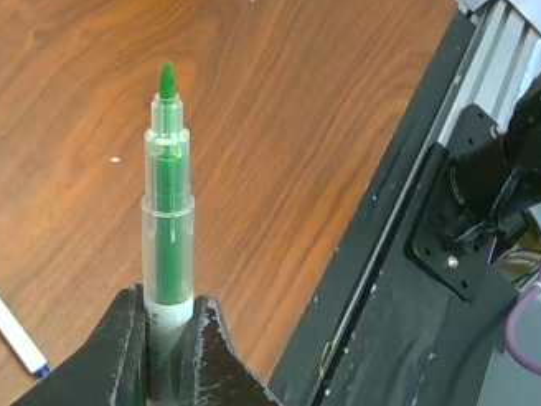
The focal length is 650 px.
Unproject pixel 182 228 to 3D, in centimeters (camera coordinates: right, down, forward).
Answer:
(-1.6, 0.5, 11.4)

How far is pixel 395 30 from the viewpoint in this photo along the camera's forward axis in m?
0.63

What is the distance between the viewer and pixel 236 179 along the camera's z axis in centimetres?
45.2

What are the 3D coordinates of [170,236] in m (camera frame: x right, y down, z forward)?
(-0.018, 0.006, 0.113)

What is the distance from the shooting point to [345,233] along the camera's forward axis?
19.27 inches

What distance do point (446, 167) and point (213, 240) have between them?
0.24 m

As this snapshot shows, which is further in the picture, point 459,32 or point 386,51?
point 459,32

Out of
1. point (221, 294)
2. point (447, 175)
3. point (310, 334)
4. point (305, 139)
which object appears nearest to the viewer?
point (221, 294)

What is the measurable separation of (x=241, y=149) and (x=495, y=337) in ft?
0.82

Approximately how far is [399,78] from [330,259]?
8.48 inches

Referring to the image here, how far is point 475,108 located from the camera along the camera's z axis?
0.62m

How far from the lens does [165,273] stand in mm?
118

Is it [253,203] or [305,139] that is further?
[305,139]

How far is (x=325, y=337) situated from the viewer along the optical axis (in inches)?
17.40

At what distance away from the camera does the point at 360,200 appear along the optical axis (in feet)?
1.68

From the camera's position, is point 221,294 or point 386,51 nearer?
point 221,294

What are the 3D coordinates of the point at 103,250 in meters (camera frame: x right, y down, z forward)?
(-0.100, 0.028, 0.376)

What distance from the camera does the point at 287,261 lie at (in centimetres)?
44.9

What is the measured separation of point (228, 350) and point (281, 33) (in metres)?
0.46

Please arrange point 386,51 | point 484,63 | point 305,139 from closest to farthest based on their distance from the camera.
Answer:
point 305,139 → point 386,51 → point 484,63

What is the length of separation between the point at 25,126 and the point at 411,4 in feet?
1.42

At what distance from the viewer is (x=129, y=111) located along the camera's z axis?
424mm

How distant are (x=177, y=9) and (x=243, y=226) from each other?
0.18 metres
